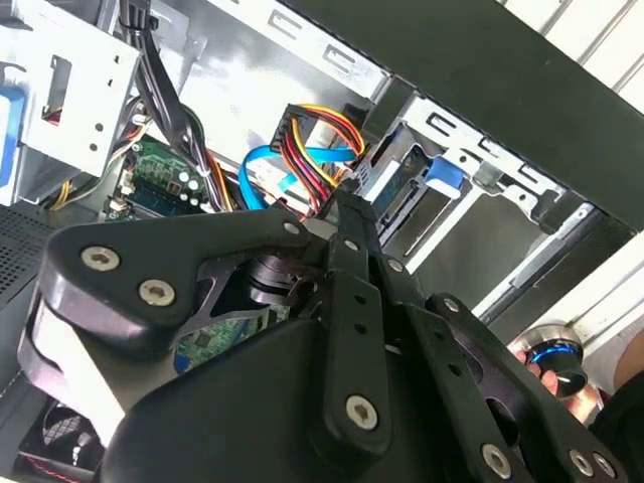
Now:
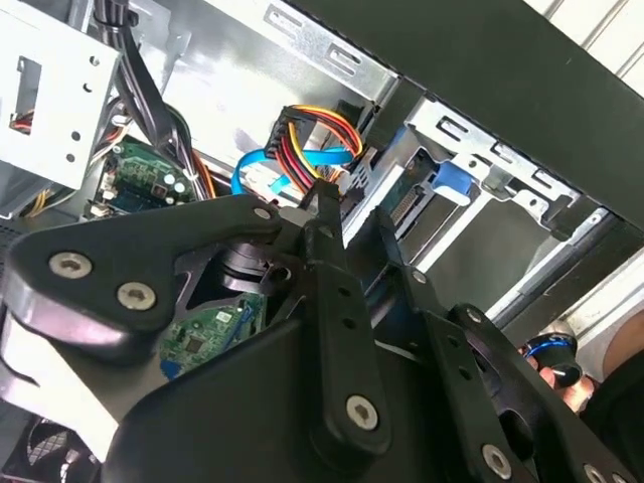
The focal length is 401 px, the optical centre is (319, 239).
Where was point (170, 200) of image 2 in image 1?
[184, 197]
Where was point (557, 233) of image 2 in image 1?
[545, 227]
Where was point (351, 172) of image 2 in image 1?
[354, 170]
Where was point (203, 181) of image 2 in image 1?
[216, 179]
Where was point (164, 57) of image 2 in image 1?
[182, 61]
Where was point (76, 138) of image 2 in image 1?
[100, 129]
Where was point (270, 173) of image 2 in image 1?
[278, 172]
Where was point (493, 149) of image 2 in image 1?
[480, 144]
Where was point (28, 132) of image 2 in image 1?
[57, 125]
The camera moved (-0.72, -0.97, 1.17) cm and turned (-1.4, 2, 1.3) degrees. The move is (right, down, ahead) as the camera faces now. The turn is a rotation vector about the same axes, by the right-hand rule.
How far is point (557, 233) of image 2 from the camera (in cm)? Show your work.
Match in image 1: (545, 227)
Lens distortion: small
With the camera's turn undone = (545, 227) rotated by (1.4, -2, -1.3) degrees = (527, 213)
Shift in x = 527 - 557 = -30 px
Pixels from centre = 527 - 319 = 208 px
Depth = (focal length * move right - pixels from centre * move ahead) / shift = (401 * (-0.72) - 208 * 1.17) / (-30) = (-288.72 - 243.36) / (-30) = -532.08 / (-30) = 17.7 cm
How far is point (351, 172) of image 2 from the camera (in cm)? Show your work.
Match in image 1: (354, 170)
Lens distortion: small
With the camera's turn undone = (354, 170) rotated by (1.4, -2, -1.3) degrees = (338, 159)
Shift in x = 338 - 351 = -13 px
Pixels from centre = 338 - 319 = 19 px
Depth = (focal length * move right - pixels from centre * move ahead) / shift = (401 * (-0.72) - 19 * 1.17) / (-13) = (-288.72 - 22.23) / (-13) = -310.95 / (-13) = 23.9 cm
